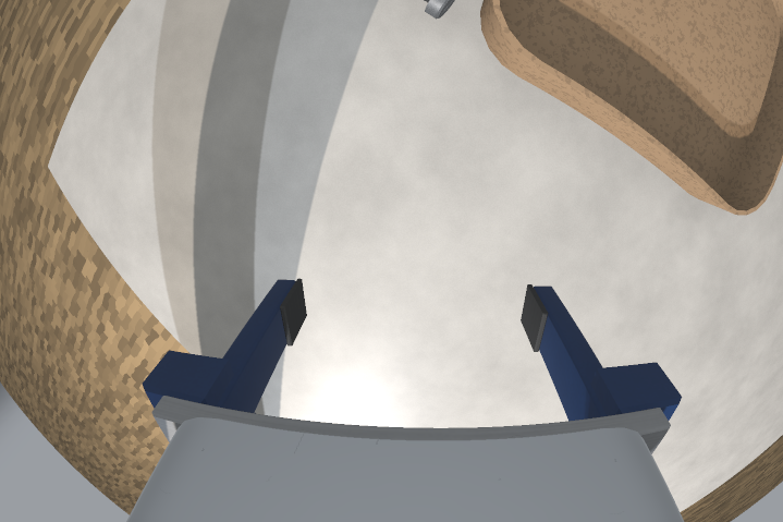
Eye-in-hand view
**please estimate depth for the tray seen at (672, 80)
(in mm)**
183

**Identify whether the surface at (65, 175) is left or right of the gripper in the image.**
left

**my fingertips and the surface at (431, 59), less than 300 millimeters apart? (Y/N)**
Y

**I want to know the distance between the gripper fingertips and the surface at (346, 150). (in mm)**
140

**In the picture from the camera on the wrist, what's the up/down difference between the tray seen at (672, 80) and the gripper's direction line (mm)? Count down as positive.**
-101

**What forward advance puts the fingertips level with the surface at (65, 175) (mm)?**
137

